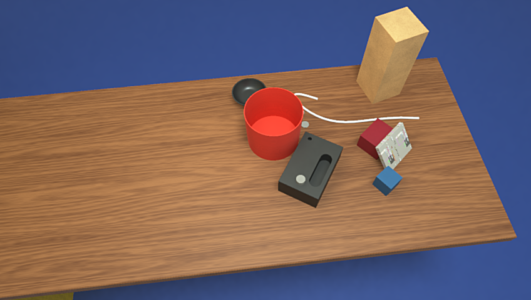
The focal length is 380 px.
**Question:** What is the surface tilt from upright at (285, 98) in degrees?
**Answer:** approx. 1 degree

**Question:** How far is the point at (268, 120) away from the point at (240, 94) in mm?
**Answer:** approx. 109 millimeters

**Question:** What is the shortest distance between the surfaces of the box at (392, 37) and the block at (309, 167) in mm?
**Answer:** approx. 183 millimeters

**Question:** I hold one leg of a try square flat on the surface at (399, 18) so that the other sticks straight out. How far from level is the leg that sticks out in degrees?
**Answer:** approx. 90 degrees

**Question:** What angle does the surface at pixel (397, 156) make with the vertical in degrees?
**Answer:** approx. 38 degrees

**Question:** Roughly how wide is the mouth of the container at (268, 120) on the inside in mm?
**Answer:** approx. 126 millimeters

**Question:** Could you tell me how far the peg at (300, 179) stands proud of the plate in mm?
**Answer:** approx. 10 millimeters

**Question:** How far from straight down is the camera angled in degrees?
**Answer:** approx. 30 degrees

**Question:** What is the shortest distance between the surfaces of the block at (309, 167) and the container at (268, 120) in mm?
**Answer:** approx. 8 millimeters

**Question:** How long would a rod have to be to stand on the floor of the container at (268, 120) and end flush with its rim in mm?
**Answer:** approx. 107 millimeters

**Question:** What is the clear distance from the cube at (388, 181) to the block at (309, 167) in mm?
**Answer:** approx. 90 millimeters

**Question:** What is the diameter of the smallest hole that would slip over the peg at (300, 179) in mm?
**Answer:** approx. 19 millimeters

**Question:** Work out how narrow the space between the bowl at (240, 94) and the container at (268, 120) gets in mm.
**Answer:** approx. 29 millimeters

